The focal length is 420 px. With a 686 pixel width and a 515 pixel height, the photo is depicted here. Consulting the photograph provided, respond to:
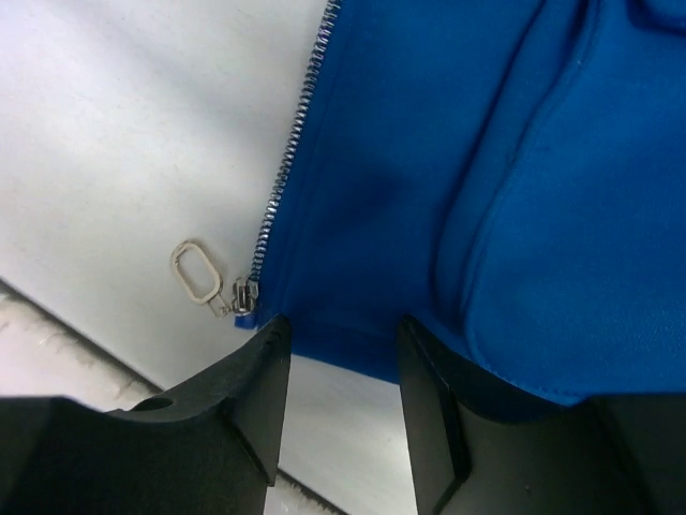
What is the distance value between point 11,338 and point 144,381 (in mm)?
58

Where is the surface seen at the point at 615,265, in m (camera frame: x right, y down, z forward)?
(0.080, 0.002, 0.125)

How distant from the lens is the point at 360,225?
0.14 meters

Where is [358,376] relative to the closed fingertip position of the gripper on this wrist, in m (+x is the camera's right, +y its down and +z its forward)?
(0.006, 0.020, 0.010)

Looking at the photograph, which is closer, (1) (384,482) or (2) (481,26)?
(2) (481,26)

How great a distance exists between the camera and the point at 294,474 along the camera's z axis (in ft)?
0.58

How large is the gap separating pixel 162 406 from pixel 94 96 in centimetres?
12.0

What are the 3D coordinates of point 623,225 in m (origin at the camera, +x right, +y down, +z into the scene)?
(0.080, -0.010, 0.122)

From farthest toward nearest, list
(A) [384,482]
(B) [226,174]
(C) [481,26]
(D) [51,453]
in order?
(A) [384,482] → (B) [226,174] → (C) [481,26] → (D) [51,453]

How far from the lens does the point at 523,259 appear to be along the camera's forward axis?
0.13 meters

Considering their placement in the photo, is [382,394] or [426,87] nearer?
[426,87]

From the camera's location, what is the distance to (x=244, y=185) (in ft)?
0.47

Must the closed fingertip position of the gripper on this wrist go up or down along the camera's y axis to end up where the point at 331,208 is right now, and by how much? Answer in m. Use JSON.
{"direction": "up", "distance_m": 0.040}

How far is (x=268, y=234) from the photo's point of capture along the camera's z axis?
5.69 inches

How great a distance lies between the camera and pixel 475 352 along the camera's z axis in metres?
0.14

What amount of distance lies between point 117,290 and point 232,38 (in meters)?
0.10

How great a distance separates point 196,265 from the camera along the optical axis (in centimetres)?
15.4

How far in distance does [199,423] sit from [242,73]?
0.11m

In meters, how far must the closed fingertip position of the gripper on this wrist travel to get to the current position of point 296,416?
0.05

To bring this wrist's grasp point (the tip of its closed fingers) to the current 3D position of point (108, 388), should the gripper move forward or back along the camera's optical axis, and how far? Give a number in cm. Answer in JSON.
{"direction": "forward", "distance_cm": 2.4}

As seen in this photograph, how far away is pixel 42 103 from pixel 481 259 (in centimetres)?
15.8

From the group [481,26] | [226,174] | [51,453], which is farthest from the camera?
[226,174]

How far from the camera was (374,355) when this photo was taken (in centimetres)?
15.2

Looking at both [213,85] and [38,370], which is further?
[38,370]

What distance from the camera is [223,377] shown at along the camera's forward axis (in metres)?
0.09

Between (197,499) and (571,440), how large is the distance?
0.05 m

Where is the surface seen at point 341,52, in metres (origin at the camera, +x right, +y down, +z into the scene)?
(-0.002, -0.062, 0.125)
